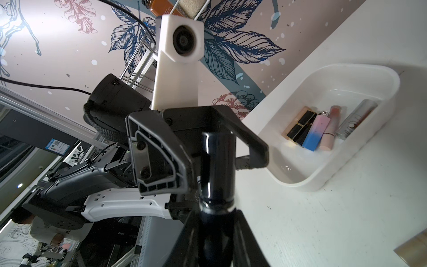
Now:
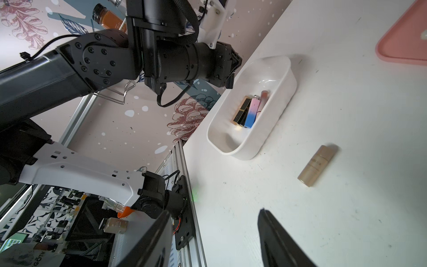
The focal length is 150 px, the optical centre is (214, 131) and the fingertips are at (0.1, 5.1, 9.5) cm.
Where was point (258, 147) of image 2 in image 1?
[324, 181]
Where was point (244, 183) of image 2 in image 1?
[297, 218]
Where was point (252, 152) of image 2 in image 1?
[314, 186]
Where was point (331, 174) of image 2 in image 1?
out of view
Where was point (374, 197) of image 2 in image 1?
out of view
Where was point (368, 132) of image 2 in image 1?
out of view
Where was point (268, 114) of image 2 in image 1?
[349, 147]
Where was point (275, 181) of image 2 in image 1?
[348, 235]
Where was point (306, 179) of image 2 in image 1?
[411, 259]
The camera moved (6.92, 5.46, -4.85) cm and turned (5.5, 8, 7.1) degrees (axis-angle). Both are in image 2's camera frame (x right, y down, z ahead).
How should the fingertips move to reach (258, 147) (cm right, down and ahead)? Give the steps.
In image 1: (324, 181)
Lens distortion: small
Corrected for the turn = (324, 181) rotated by (-5.5, -8, -7.1) degrees = (303, 180)
Disparity in x = 303 - 258 = 45 px
Pixels from centre = 303 - 214 = 89 px
Depth = (focal length · move right - pixels from centre · move ahead) / disparity = (150 · 6.92 - 89 · (-4.85)) / 45 = (1038 - (-431.65)) / 45 = 1469.65 / 45 = 32.7 cm
Right of the camera ≈ 9.7 cm
Down from the camera ≈ 3.1 cm
From the fingertips = (right, down, depth) - fingertips = (9.7, 3.1, 32.7) - (0.1, 5.1, 9.5) = (9.6, -2.0, 23.2) cm
Between the fingers? no
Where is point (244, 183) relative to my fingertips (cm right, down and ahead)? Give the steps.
In image 1: (297, 218)
Lens distortion: small
Corrected for the turn = (297, 218) rotated by (-5.5, -8, -7.1) degrees = (286, 221)
Disparity in x = 286 - 244 = 42 px
Pixels from centre = 286 - 214 = 72 px
Depth = (focal length · move right - pixels from centre · move ahead) / disparity = (150 · 6.92 - 72 · (-4.85)) / 42 = (1038 - (-349.2)) / 42 = 1387.2 / 42 = 33.0 cm
Right of the camera ≈ 6.6 cm
Down from the camera ≈ 10.5 cm
From the fingertips = (right, down, depth) - fingertips = (6.6, 10.5, 33.0) - (0.1, 5.1, 9.5) = (6.5, 5.4, 23.5) cm
Between the fingers? no
